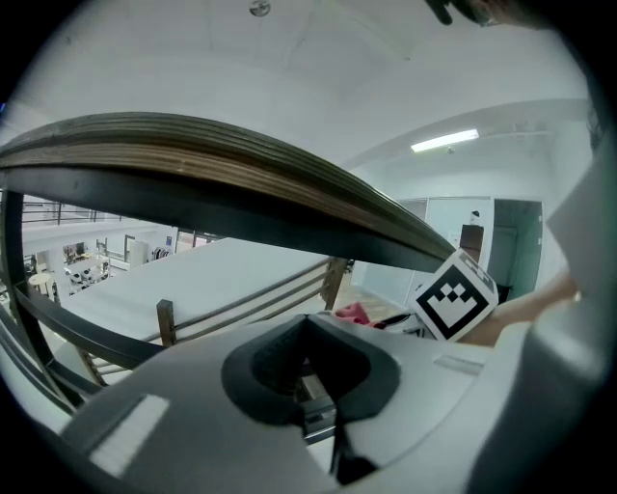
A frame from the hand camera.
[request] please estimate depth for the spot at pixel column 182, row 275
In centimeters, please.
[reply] 118cm
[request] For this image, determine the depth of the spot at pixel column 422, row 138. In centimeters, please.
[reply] 92cm
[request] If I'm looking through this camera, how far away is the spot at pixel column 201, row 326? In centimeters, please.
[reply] 127cm
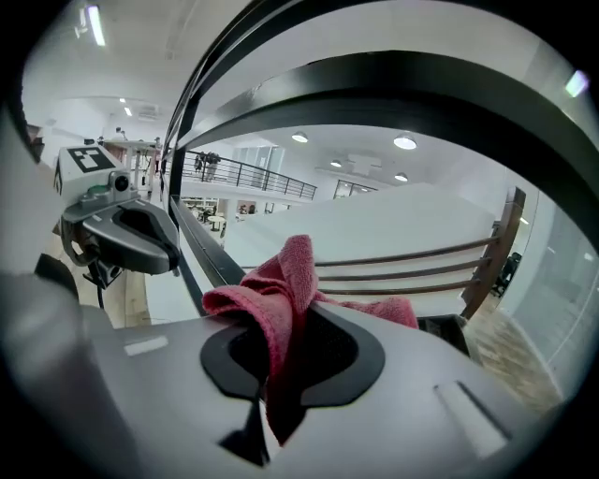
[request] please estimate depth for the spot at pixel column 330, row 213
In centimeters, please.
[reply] 153cm
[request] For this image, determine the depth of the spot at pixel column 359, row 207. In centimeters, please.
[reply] 133cm
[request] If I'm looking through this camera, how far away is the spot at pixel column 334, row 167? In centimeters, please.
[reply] 646cm
